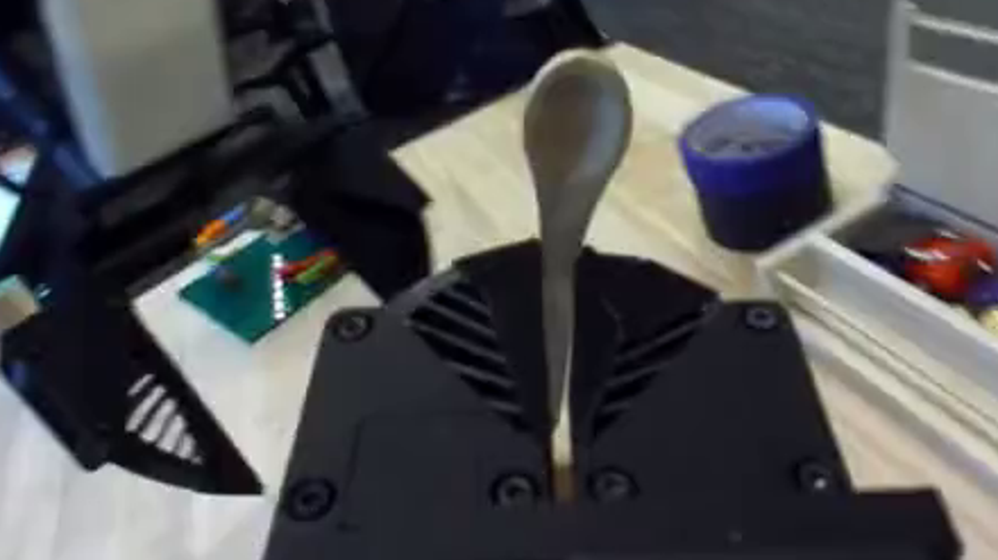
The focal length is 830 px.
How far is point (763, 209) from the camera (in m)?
0.55
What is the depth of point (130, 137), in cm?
30.2
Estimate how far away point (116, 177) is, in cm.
30.4
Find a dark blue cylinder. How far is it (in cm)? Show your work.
Position in the image: (751, 164)
Edge pixels: (697, 194), (824, 151)
Apparent size = √((824 − 697)² + (194 − 151)²) = 134 px
Actual size ≈ 8.7 cm
Depth = focal length × actual size / apparent size = 830 × 8.7 / 134 = 53.9 cm
